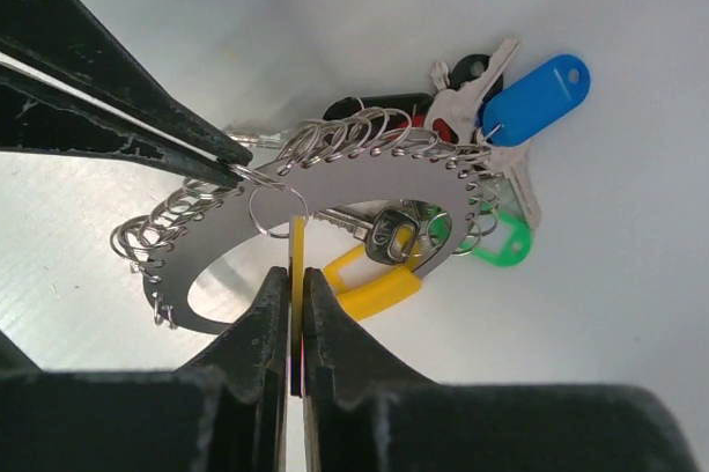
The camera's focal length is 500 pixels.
[request] Length of the blue-capped key? Tell me briefly.
[reply] close to 0.049 meters
[request] depth of the blue-capped key
Answer in a sentence.
[reply] It's 0.197 meters away.
[request] Let's figure out how wide the blue-capped key is. Tell me briefly.
[reply] Close to 0.021 meters.
